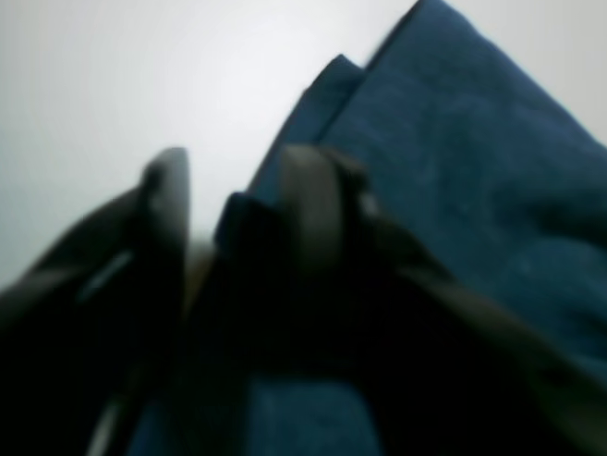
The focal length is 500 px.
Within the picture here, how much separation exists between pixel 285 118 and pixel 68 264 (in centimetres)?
9.6

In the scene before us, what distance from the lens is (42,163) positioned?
13.0 cm

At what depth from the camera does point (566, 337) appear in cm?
16.3

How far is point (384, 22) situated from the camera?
0.582 feet

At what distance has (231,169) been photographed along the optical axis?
0.149 metres

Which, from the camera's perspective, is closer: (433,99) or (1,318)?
(1,318)

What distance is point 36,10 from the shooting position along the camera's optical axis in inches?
5.35

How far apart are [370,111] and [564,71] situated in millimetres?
98

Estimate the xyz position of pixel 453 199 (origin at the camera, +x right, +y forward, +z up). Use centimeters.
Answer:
(4.5, 15.9, 0.9)

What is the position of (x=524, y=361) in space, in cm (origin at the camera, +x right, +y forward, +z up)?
(2.6, 6.5, -1.6)

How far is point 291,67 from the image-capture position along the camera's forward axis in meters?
0.162

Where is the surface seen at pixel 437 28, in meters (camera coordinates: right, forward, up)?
(0.042, 0.163, 0.063)

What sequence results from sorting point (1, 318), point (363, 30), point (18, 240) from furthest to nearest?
1. point (363, 30)
2. point (18, 240)
3. point (1, 318)

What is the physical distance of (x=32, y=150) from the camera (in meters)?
0.130

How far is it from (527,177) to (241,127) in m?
0.090

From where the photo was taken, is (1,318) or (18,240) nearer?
(1,318)

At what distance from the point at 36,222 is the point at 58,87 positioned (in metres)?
0.040

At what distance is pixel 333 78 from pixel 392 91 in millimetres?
18

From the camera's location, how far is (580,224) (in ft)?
0.564

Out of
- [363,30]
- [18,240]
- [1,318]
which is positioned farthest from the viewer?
[363,30]

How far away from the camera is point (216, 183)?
146mm

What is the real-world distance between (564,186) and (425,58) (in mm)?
59
